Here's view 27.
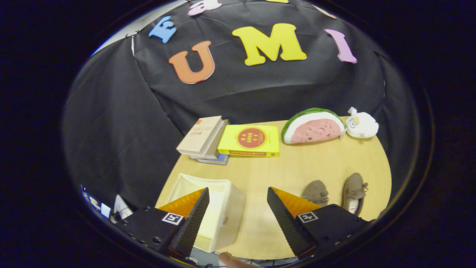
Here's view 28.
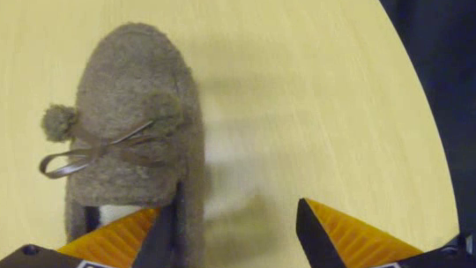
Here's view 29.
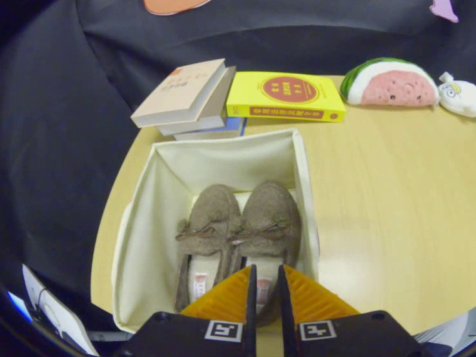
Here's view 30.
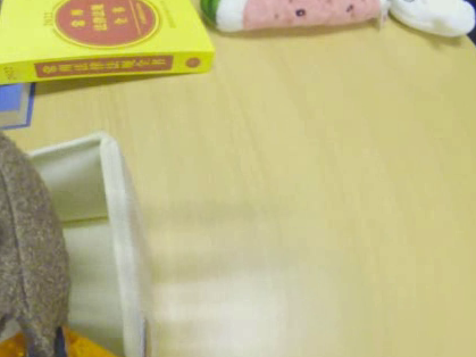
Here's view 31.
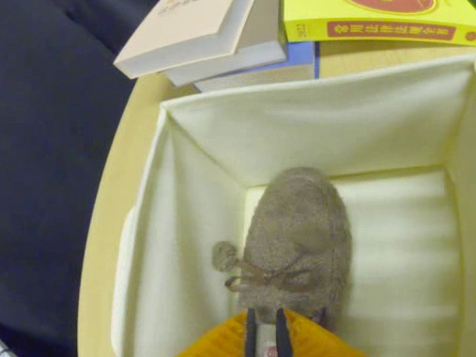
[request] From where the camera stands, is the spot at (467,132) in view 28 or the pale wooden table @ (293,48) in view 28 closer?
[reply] The pale wooden table @ (293,48) in view 28.
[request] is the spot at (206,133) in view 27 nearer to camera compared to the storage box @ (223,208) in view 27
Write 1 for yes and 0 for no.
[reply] 0
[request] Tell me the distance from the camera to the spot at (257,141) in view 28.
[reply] 221 mm.
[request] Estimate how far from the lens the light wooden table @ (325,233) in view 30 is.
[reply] 353 mm.
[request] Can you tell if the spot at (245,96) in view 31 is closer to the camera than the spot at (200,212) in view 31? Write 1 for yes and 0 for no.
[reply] 1
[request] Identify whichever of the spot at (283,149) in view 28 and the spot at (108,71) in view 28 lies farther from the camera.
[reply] The spot at (283,149) in view 28.
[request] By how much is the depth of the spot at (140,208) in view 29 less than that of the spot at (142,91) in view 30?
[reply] 199 mm.
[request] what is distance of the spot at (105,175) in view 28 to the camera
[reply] 127 mm.
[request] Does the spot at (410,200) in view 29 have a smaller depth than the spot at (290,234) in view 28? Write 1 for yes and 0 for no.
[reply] 0
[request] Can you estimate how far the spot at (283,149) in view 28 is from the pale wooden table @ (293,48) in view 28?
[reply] 106 mm.
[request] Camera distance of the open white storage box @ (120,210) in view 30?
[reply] 181 mm.
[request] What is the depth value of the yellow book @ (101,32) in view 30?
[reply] 379 mm.
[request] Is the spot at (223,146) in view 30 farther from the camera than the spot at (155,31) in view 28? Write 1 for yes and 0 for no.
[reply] 1
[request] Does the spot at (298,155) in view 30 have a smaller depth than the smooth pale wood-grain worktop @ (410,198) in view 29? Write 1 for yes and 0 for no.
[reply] 0
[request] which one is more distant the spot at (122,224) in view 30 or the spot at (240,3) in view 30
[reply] The spot at (240,3) in view 30.
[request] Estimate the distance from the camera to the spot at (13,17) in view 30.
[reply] 361 mm.
